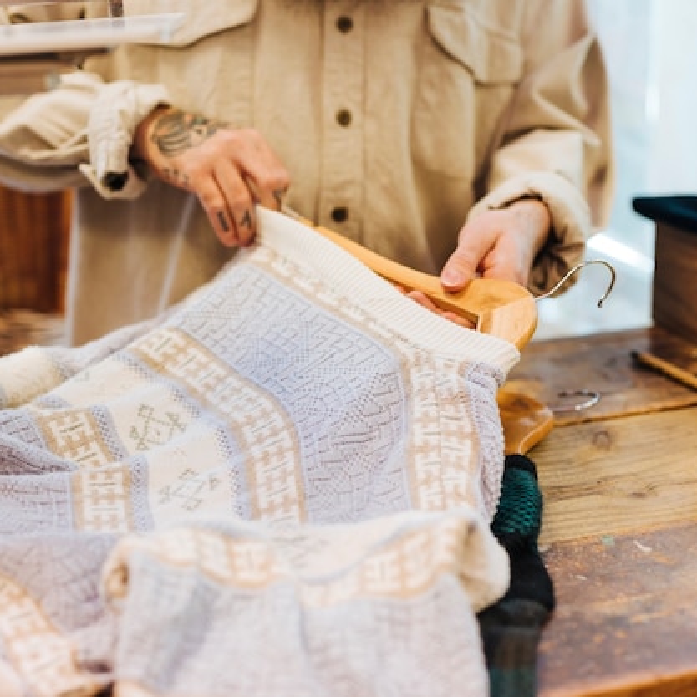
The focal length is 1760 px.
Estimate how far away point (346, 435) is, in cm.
136.6
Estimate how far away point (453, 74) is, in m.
1.827
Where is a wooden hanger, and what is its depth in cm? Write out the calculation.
Pixel: (487, 316)
Opposite edges: (283, 209), (554, 417)
Size in the image = √((554 − 283)² + (417 − 209)²) = 342 px
Real size ≈ 29.6 cm
Depth = focal length × real size ÷ size in the image = 1760 × 29.6 ÷ 342 = 152.3 cm
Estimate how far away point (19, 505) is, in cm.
130.2
